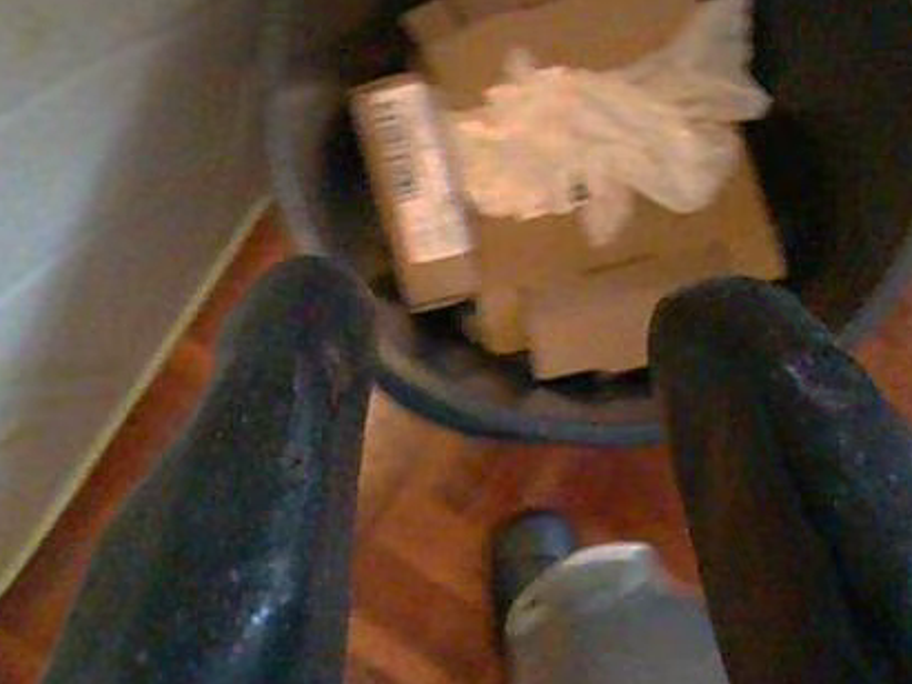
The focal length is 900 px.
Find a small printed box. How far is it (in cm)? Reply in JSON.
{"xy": [411, 187], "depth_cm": 47.0}
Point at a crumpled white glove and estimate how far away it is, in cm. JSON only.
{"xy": [602, 127], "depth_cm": 47.5}
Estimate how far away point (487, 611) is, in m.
0.618
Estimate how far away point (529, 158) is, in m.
0.480
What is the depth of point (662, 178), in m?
0.469
